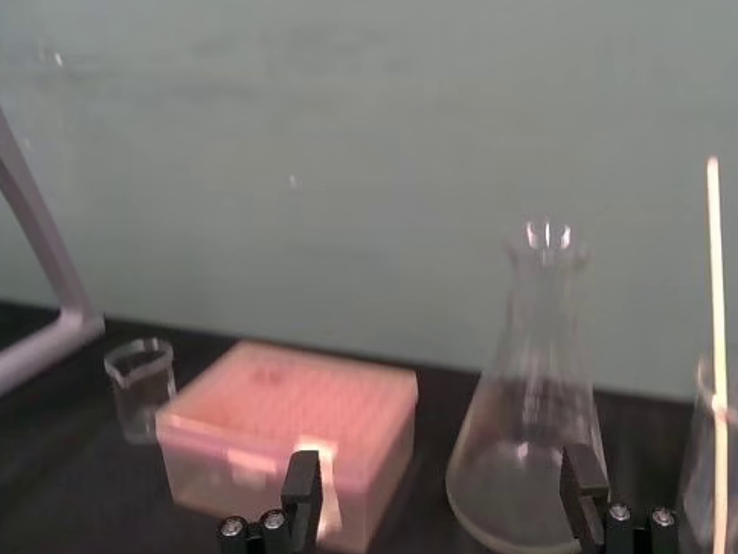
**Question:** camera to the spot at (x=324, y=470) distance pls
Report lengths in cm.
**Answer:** The spot at (x=324, y=470) sits about 27 centimeters away.

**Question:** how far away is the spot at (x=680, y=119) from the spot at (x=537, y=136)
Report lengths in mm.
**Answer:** They're about 136 millimeters apart.

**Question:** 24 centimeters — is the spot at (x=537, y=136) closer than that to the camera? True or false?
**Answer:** False

